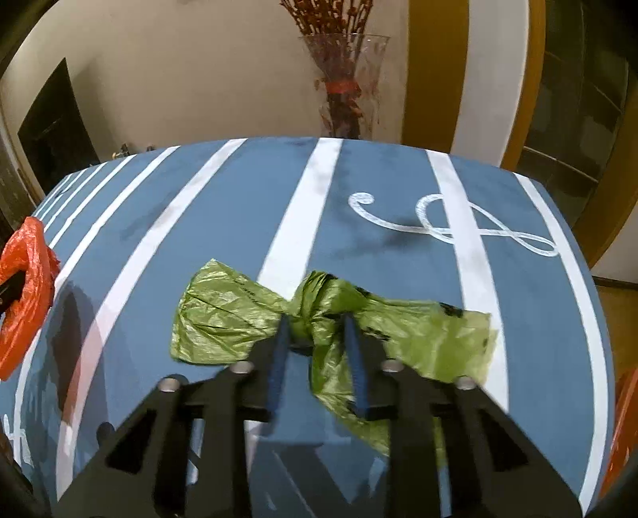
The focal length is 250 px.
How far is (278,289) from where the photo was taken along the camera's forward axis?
14.8 cm

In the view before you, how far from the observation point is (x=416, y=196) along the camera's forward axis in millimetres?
201

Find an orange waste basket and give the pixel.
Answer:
[621,430]

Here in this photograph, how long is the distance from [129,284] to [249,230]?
0.363 feet

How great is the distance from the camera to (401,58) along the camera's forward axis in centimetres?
46.4

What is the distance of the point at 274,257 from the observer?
0.538 feet

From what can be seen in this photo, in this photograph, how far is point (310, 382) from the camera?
11.0 cm

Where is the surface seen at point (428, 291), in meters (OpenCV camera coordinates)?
(0.068, 0.020, 0.141)

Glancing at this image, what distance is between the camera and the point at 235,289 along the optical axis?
14.3cm

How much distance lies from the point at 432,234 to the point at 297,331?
0.400ft

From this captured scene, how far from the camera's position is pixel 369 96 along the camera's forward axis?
0.321m

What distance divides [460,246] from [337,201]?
105 millimetres

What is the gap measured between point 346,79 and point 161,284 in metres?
0.353

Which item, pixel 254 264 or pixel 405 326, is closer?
pixel 405 326

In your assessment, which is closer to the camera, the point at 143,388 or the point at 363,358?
the point at 363,358

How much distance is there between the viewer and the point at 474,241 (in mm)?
165

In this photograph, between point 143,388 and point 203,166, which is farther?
point 203,166

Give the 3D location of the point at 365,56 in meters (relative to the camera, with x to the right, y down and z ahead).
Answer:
(0.067, -0.292, 0.261)
